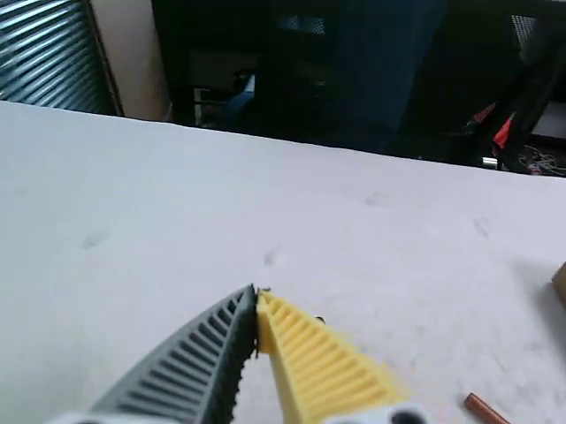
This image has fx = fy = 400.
[INFO] distance from camera to the surface at (97,291): 28.9cm.
[INFO] depth of the surface at (98,207): 36.1cm.
[INFO] spatial distance the surface at (436,367) to the surface at (189,377): 22.9cm.
[INFO] distance from camera to the surface at (189,377): 8.9cm.
[INFO] direct distance the surface at (98,207)–the surface at (97,291): 10.1cm.
[INFO] the surface at (23,136) range from camera: 43.9cm.
